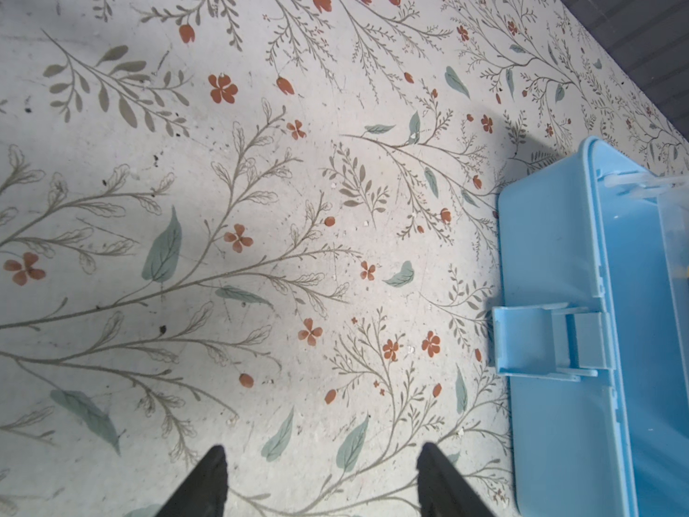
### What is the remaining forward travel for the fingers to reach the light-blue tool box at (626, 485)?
The approach depth from the fingertips to the light-blue tool box at (626, 485) is about 4.7 cm.

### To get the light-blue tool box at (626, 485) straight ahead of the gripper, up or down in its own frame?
In the gripper's frame, pointing straight at the light-blue tool box at (626, 485) requires the gripper to move down.

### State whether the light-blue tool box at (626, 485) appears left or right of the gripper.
Aligning the TCP with the light-blue tool box at (626, 485) requires a shift to the right.

